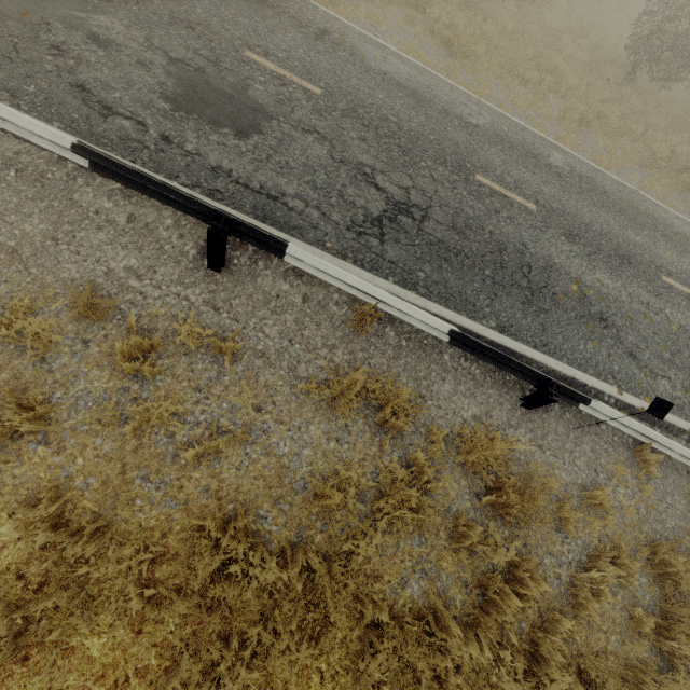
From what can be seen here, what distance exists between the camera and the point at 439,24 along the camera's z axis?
9.90 m

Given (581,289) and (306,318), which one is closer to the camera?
(306,318)

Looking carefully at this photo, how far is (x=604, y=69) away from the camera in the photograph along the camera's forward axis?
12992 millimetres

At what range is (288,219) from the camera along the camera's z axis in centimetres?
517

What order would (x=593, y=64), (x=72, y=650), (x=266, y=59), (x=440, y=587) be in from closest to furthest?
(x=72, y=650) < (x=440, y=587) < (x=266, y=59) < (x=593, y=64)

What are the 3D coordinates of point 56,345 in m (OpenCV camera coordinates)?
(-3.06, 0.01, 3.66)

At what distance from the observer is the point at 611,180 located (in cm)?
949

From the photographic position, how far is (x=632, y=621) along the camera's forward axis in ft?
14.6

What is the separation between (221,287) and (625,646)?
22.5 feet

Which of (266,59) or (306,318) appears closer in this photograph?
(306,318)

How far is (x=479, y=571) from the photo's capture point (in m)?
4.09

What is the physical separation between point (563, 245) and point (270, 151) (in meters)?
6.02

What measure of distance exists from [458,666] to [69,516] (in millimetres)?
4203

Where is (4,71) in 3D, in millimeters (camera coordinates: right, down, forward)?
(-4583, -3682, 4648)

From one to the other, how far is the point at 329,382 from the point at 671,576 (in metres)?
5.42

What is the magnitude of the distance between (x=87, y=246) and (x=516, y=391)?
20.6 ft

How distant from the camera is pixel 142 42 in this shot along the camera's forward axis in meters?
5.64

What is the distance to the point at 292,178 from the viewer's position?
550 centimetres

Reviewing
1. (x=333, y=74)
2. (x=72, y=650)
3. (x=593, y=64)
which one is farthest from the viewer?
(x=593, y=64)

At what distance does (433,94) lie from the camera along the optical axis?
323 inches

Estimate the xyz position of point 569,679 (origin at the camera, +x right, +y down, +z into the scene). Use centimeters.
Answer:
(236, 352, 362)

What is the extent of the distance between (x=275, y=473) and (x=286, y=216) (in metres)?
3.63

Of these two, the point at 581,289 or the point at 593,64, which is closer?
the point at 581,289
